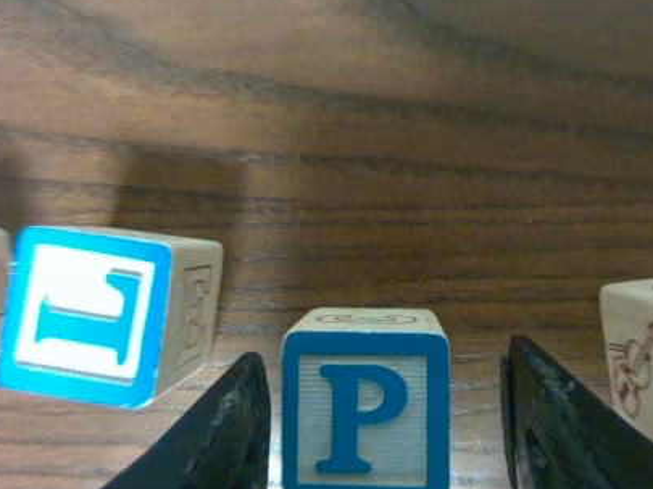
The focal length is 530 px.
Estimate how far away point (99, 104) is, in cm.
13.0
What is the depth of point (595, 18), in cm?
12.8
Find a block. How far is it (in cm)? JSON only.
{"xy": [365, 355], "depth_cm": 9.2}
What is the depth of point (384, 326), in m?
0.097
